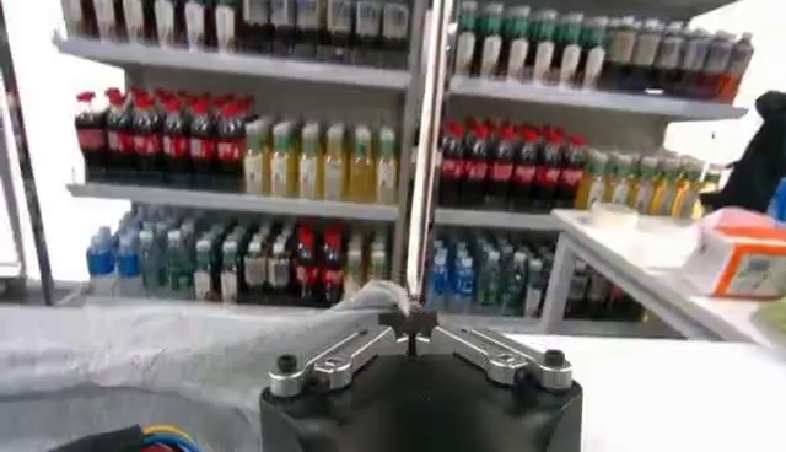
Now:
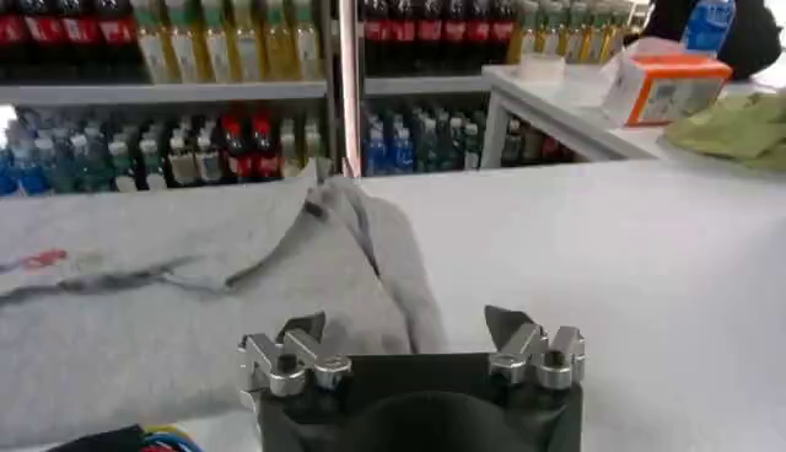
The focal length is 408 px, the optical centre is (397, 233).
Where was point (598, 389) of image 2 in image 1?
out of view
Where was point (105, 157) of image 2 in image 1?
[190, 252]
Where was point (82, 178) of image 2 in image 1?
[167, 269]
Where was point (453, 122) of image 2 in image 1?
[517, 256]
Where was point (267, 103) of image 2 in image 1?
[340, 220]
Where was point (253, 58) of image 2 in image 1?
[336, 181]
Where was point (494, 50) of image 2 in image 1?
[562, 193]
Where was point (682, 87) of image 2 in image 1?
[777, 264]
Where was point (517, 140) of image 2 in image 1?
[583, 281]
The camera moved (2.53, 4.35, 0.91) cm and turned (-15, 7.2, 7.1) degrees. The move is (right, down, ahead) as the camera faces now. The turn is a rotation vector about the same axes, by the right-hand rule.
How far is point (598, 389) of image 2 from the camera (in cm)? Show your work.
Match in image 1: out of view, so can't triangulate
Estimated depth ≈ 22.1 cm
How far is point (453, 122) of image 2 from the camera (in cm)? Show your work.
Match in image 1: (517, 256)
Lens distortion: small
With the camera's turn undone = (517, 256) rotated by (15, -7.2, -7.1) degrees = (460, 137)
Disparity in y = 137 - 122 = 15 px
Pixels from centre = 137 - 233 = -96 px
Depth = (focal length × move down - pixels from centre × move ahead) / disparity = (408 × 4.35 - (-96) × 0.91) / 15 = (1774.8 - (-87.36)) / 15 = 1862.16 / 15 = 124.1 cm
